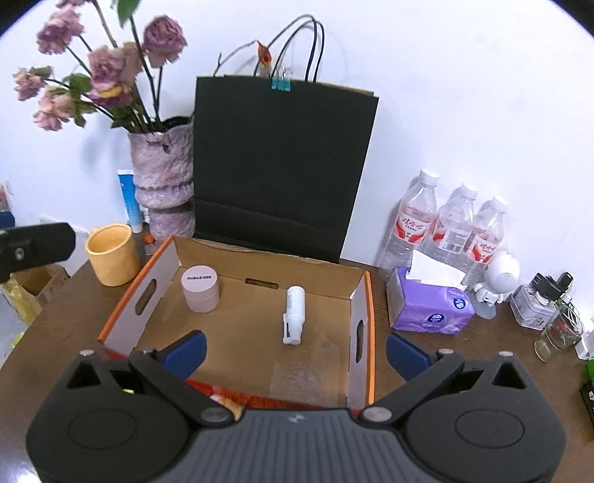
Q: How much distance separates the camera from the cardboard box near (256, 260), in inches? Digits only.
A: 17.5
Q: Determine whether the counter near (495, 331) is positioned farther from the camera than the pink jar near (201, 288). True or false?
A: True.
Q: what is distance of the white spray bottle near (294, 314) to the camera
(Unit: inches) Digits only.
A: 15.8
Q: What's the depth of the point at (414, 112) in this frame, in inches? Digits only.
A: 14.4
